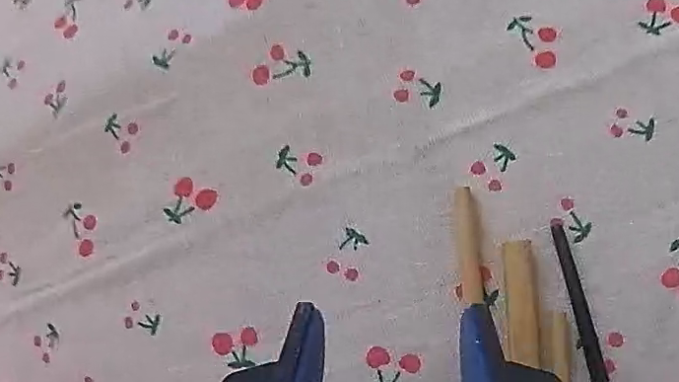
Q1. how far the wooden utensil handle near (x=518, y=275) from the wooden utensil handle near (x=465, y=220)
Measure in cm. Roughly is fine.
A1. 2 centimeters

